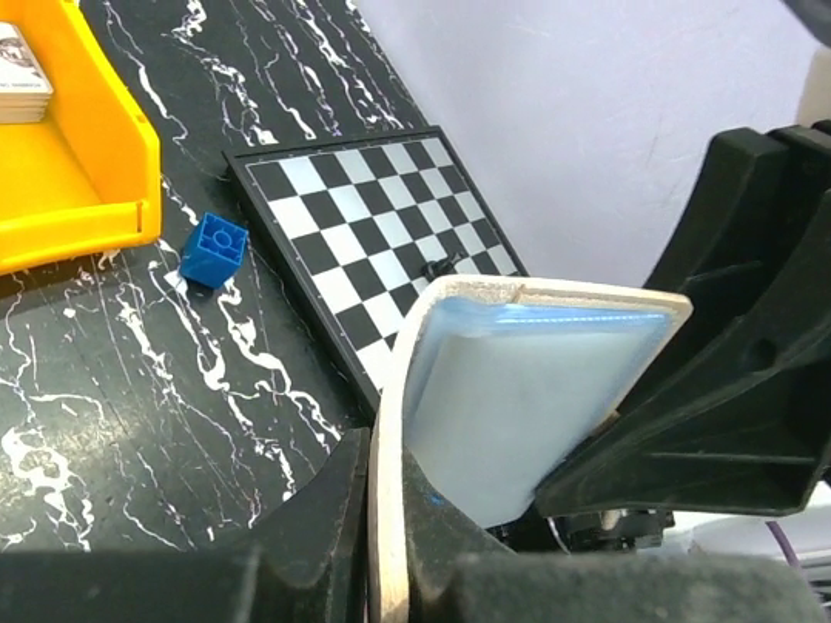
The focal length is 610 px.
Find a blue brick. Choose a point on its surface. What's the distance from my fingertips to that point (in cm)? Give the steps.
Where the fingertips would meet: at (375, 449), depth ≈ 14.9 cm
Blue brick: at (213, 250), depth ≈ 42.3 cm
Ahead = object depth − fingertip depth = 42.3 − 14.9 = 27.4 cm
Right of the fingertips ≈ -11.7 cm
Down from the fingertips ≈ -10.5 cm
Distance = √(ahead² + right² + down²) = √(27.4² + (-11.7)² + (-10.5)²) = 31.6 cm
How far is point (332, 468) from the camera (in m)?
0.116
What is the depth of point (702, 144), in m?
0.586
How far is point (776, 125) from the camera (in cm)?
54.4
